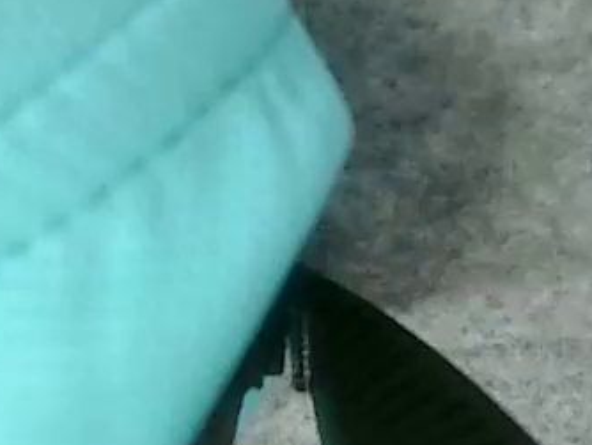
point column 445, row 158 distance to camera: 10.1 centimeters
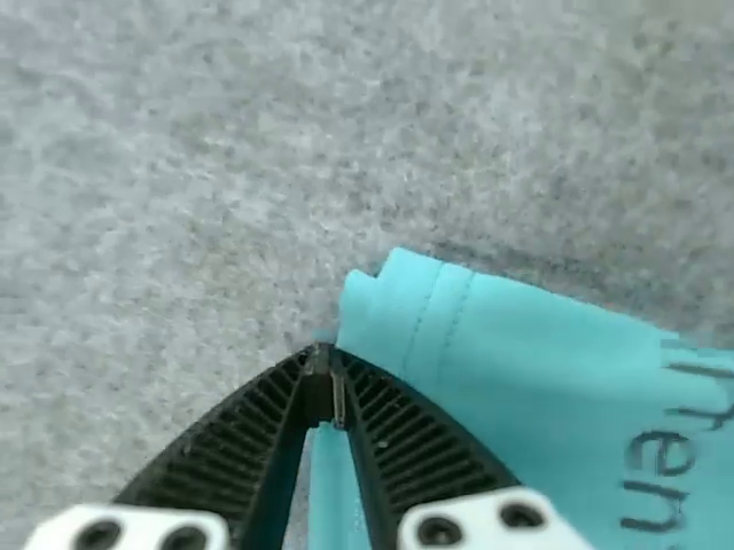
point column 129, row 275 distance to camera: 12.0 centimeters
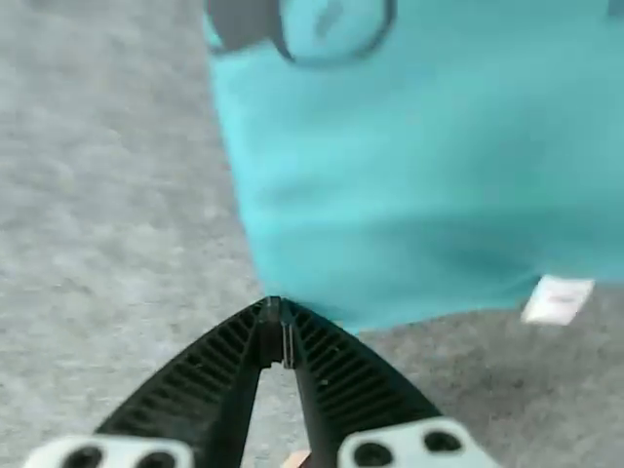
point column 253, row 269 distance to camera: 15.9 centimeters
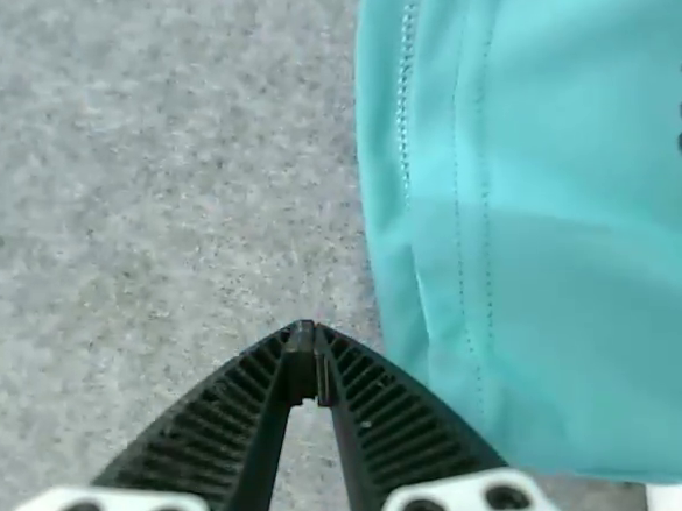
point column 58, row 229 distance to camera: 16.0 centimeters
